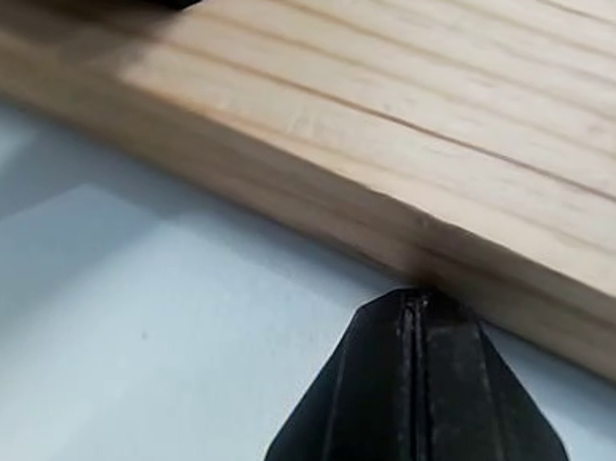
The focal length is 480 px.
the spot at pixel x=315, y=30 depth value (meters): 0.100
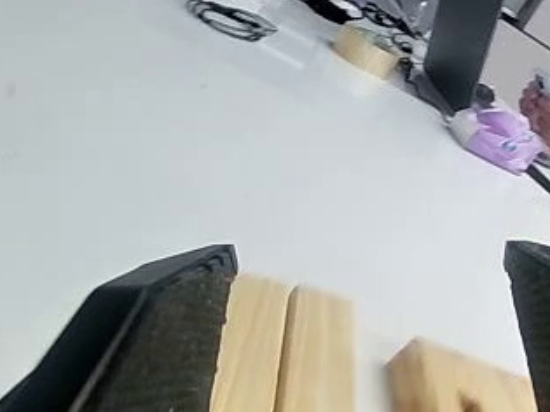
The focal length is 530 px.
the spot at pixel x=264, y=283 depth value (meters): 0.267
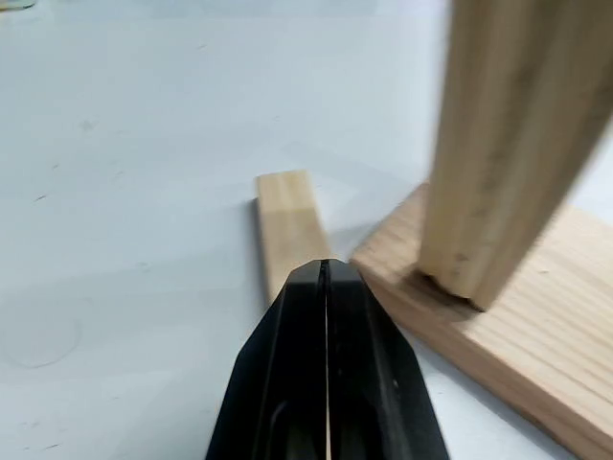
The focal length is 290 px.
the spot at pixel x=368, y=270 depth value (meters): 0.146
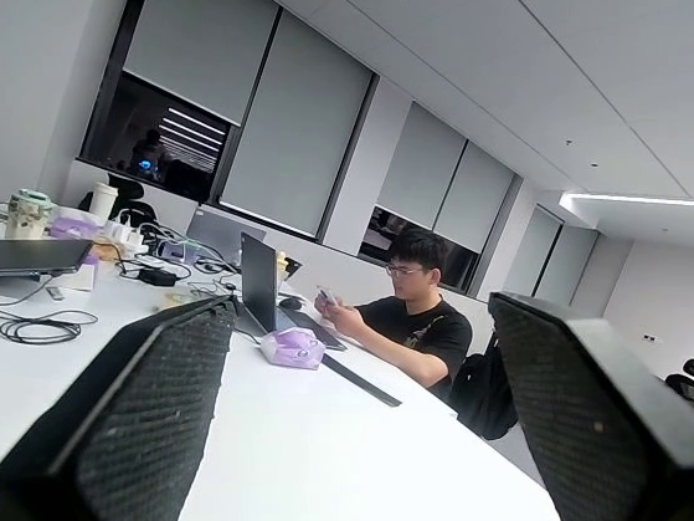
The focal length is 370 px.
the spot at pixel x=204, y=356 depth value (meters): 0.082
